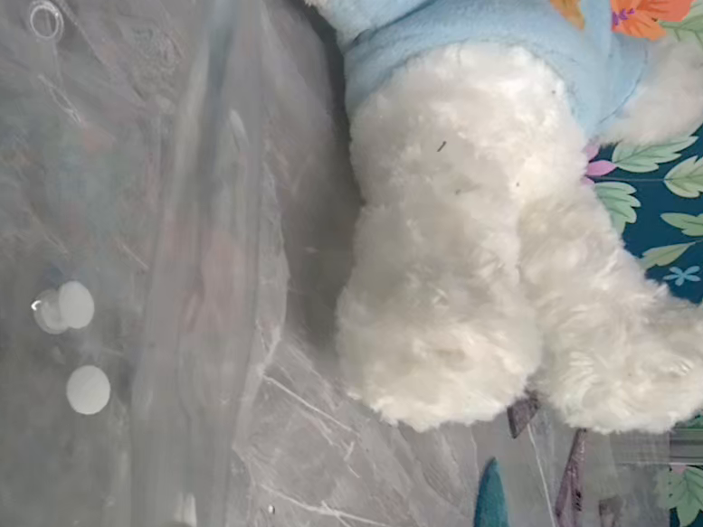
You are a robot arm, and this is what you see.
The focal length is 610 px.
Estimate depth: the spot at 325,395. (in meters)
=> It's about 0.269m away.
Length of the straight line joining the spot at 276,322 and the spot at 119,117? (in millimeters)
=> ~97mm
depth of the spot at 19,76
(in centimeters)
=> That's 16.5cm.
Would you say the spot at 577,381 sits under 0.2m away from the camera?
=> nope
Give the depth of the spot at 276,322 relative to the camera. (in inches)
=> Close to 9.7in.
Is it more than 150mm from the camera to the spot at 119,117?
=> yep
